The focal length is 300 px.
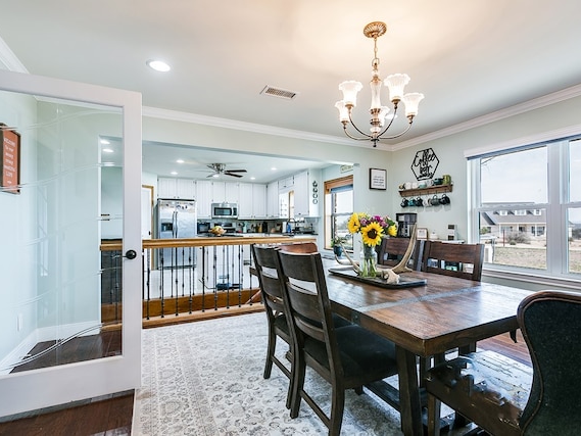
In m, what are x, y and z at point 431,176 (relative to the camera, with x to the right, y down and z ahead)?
(2.05, -0.61, 4.27)

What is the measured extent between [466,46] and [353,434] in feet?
8.62

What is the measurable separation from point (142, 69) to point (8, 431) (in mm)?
2590

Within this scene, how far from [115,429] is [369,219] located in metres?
1.85

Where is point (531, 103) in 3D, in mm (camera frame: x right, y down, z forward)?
(2554, -1212, 3060)

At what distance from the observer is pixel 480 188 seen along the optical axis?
3.78 metres

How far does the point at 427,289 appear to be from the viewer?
1.70m

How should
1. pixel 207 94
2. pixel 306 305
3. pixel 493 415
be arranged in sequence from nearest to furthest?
pixel 493 415
pixel 306 305
pixel 207 94

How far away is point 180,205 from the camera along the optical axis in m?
7.56

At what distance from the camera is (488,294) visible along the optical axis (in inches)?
61.6

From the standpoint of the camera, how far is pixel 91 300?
2378 mm

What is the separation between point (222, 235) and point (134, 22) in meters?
5.23

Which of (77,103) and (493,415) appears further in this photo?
(77,103)

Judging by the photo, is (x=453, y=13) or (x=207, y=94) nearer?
(x=453, y=13)

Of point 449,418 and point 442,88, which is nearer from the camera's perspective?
point 449,418

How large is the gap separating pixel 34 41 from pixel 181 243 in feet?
6.77

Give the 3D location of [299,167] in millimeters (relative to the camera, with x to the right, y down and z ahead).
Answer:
(212, -1095, 6560)

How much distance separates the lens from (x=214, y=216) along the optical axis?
818 centimetres

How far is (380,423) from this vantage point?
5.35 ft

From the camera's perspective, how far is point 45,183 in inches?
92.6

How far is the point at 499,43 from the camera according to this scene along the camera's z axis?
2.08 meters

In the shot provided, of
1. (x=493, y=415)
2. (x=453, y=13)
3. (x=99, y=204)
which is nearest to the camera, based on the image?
(x=493, y=415)

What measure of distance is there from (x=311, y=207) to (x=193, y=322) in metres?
3.85
